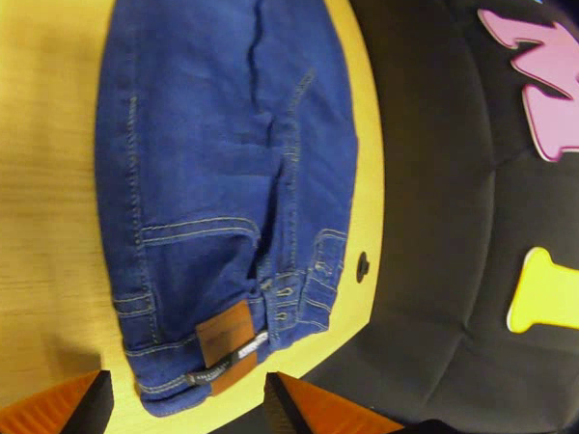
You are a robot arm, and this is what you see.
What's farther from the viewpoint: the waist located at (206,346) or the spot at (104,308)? waist located at (206,346)
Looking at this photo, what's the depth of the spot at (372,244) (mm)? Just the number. 586
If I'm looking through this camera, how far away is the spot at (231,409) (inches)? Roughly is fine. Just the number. 9
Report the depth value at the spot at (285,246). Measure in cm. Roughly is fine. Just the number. 24
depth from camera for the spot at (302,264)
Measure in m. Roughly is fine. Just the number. 0.29
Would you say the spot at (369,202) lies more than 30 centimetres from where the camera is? Yes.
